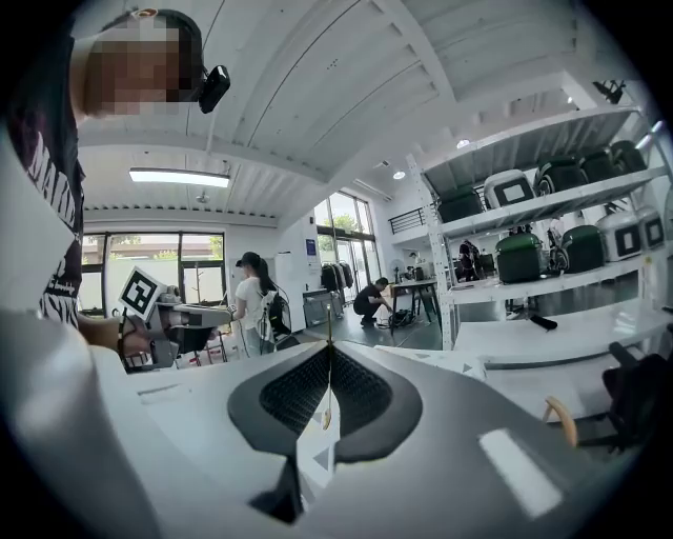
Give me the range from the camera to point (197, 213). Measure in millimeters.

It's about 2451 millimeters away.

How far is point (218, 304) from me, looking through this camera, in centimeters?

Estimated at 283.1 centimeters.

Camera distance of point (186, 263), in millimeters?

Its depth is about 2498 millimeters.

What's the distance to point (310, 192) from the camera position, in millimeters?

Roughly 2587 millimeters.

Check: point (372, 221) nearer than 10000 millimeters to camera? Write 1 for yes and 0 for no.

1

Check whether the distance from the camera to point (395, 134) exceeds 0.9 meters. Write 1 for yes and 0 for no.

1

